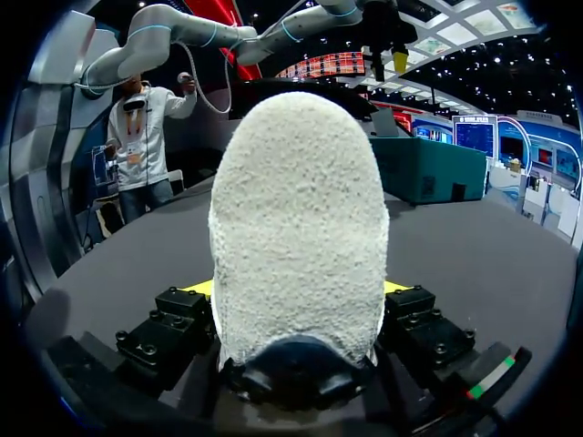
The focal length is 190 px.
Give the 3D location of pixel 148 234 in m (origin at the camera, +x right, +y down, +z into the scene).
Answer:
(-0.251, 0.043, 0.260)

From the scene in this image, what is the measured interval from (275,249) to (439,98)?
7.679 meters

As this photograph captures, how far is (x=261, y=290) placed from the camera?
0.173 ft

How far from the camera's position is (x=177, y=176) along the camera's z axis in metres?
1.965

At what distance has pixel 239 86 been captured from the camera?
2.203 m

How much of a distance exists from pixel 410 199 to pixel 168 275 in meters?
0.446

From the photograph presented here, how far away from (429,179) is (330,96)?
8.053 ft

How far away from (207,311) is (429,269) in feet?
0.662

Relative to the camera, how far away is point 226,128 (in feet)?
7.652

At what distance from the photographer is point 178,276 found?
0.547ft

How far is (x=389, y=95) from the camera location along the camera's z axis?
4783 millimetres

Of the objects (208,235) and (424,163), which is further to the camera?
(424,163)

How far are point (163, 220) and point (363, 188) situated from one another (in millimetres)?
388

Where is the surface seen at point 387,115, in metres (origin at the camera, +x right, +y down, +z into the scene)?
(0.400, -0.410, 0.700)

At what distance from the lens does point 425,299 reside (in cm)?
6.3

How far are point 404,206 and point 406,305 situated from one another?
340 mm

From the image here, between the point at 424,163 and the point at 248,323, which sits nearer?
the point at 248,323

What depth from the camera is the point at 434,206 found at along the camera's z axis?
33.8 cm

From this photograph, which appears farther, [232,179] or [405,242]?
[405,242]

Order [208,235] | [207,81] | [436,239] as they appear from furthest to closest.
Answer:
[207,81] > [208,235] > [436,239]

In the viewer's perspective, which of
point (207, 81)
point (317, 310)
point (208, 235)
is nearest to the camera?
point (317, 310)

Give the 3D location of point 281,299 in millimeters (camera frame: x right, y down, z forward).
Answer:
(-4, 26, 52)

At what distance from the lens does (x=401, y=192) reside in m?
0.404
